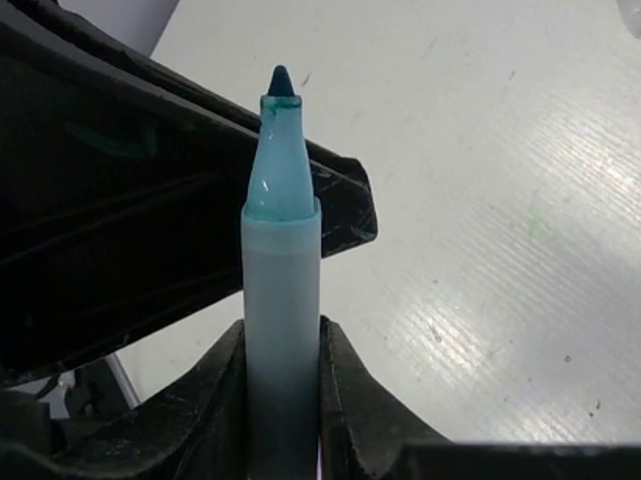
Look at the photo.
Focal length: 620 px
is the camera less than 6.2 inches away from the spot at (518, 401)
nope
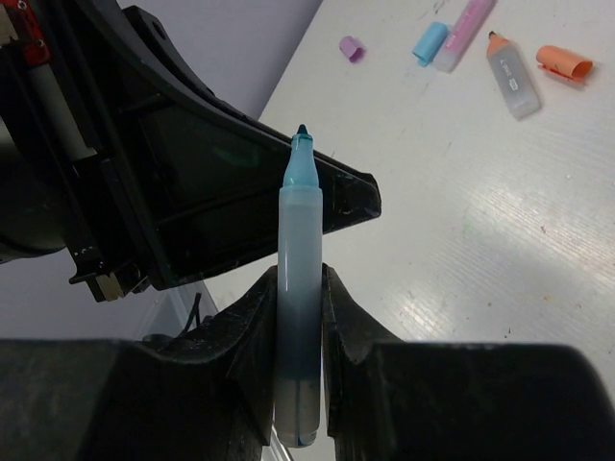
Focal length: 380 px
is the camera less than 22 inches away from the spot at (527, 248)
yep
